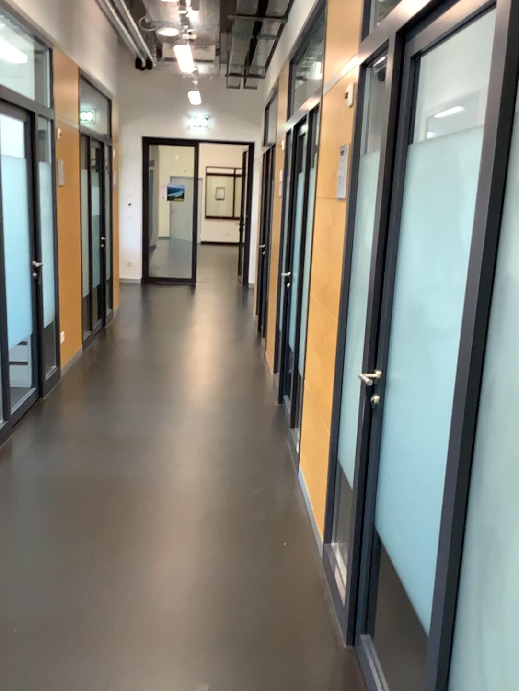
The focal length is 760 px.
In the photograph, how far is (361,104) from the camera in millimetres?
2506

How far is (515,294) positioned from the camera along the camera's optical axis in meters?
1.46

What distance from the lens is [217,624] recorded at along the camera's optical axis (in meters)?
2.79

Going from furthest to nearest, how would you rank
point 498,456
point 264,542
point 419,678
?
1. point 264,542
2. point 419,678
3. point 498,456

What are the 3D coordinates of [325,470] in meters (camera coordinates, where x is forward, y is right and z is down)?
(3.63, 0.32, 0.60)

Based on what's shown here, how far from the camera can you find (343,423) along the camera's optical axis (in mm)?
3174

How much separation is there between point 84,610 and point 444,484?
173cm

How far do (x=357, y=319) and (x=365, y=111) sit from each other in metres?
0.68

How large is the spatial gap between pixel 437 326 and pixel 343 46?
2.07 meters

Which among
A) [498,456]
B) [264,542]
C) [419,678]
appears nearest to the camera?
[498,456]

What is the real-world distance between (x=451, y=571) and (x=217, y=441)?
335 cm

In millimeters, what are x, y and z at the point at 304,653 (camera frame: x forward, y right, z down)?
(2627, 156, 1079)

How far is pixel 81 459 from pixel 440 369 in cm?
303

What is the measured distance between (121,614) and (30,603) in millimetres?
351

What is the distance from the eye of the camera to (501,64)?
1.42m

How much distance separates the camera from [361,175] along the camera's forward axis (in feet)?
8.30

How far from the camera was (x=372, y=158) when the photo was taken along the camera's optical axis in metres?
2.45

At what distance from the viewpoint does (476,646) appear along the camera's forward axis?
152 centimetres

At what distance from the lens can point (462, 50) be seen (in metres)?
3.33

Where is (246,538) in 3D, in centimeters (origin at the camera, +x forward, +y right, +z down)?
(353, -6, 90)

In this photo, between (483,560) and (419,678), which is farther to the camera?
(419,678)

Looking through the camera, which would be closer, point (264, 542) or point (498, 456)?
point (498, 456)
